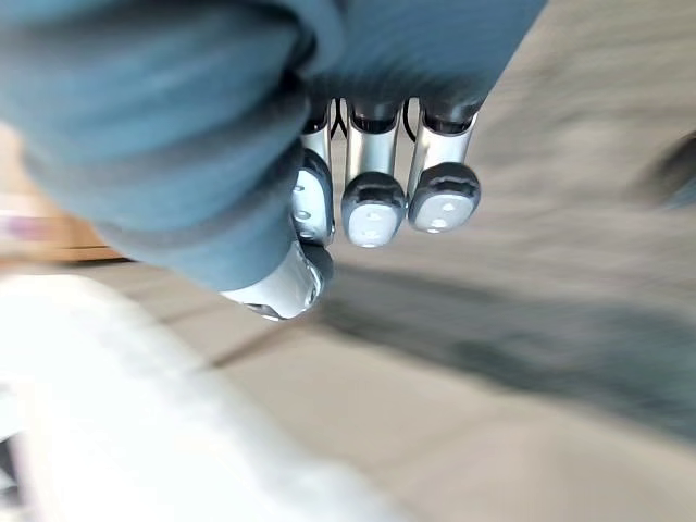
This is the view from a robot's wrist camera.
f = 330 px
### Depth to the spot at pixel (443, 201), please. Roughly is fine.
11 centimeters

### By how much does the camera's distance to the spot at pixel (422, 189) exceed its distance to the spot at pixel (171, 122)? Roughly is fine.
6 centimeters

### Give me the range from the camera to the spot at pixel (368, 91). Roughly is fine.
8 centimeters

